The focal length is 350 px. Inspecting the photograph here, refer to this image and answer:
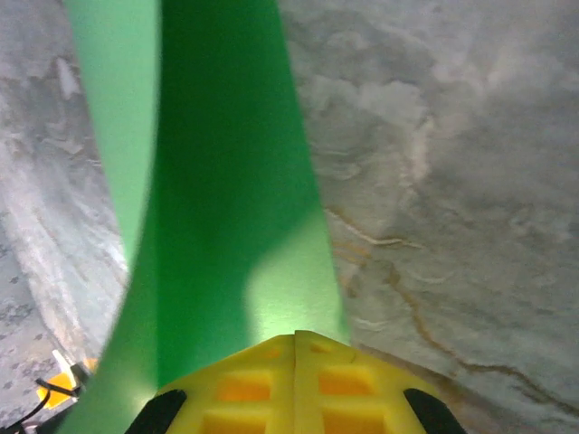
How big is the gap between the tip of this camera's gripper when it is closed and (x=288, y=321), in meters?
0.008

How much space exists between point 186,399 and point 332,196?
4.8 centimetres

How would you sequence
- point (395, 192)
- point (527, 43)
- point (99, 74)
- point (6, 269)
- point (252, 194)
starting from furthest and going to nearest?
point (6, 269)
point (99, 74)
point (252, 194)
point (395, 192)
point (527, 43)

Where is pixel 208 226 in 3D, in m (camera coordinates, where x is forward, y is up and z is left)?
(0.105, -0.003, 0.025)

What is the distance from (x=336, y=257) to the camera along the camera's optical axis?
8.1 centimetres

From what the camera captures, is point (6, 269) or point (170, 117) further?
point (6, 269)

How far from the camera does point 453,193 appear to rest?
0.06 meters

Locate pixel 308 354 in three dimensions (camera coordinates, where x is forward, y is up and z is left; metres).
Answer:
(0.077, -0.030, -0.004)

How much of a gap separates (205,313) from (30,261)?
494 mm

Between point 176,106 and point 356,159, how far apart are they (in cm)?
6.1

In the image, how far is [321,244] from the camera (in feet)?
0.27

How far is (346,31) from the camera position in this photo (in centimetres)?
6.2

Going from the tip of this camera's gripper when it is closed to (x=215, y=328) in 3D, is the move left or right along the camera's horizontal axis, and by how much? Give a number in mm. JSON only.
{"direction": "left", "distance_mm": 26}

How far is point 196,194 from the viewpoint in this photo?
105 millimetres

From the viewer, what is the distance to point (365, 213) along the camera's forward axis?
72 mm

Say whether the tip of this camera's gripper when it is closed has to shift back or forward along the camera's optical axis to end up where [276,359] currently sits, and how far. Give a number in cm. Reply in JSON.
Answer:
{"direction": "back", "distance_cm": 1.7}

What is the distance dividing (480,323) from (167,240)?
0.316 ft

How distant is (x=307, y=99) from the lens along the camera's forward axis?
0.07 m

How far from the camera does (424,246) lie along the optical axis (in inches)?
2.56

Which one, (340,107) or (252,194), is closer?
(340,107)

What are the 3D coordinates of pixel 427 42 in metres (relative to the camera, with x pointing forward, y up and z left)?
(0.054, 0.027, -0.021)

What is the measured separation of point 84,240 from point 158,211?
15.1 centimetres

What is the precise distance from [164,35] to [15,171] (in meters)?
0.33

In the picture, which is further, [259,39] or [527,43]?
[259,39]

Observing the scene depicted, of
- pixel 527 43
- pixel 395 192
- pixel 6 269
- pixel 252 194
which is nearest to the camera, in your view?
pixel 527 43

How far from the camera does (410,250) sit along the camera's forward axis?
0.221ft

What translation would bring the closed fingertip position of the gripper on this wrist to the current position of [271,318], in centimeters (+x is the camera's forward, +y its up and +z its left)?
(0.7, 0.7, 0.6)
